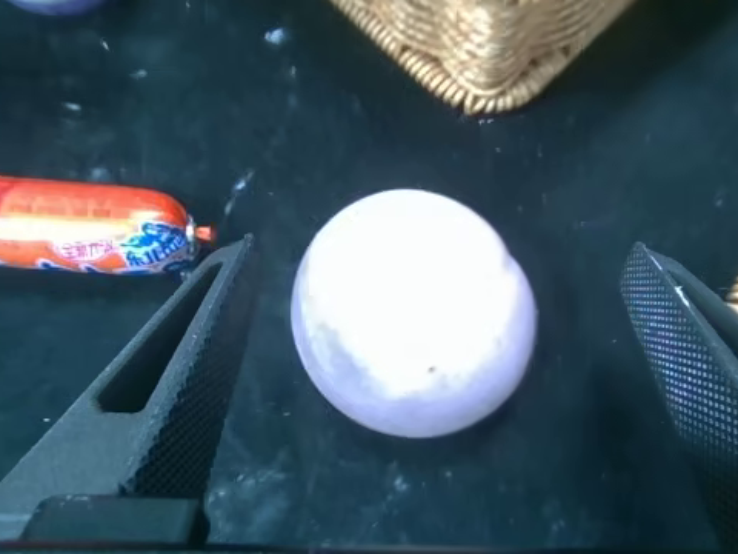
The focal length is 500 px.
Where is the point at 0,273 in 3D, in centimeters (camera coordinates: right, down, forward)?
(-13.1, -0.1, 18.7)

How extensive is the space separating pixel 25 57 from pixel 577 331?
225 millimetres

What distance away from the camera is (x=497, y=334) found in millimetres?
118

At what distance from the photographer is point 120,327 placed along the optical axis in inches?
7.02

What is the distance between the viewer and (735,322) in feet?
0.290

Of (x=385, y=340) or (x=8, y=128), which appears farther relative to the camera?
(x=8, y=128)

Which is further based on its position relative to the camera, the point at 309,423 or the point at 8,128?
the point at 8,128

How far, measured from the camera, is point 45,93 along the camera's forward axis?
195 mm

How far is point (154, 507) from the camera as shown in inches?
2.64

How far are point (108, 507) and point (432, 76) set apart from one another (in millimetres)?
150

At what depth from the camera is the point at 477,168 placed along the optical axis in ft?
0.558

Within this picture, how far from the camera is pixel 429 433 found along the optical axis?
0.426 feet

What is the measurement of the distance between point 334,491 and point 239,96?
141mm

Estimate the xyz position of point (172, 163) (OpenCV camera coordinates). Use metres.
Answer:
(-0.070, -0.040, 0.184)

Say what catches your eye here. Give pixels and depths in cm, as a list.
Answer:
- ball (415, 333): 12.0 cm

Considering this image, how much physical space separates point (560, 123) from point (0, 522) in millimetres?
174

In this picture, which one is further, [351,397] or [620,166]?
[620,166]

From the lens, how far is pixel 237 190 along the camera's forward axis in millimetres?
180
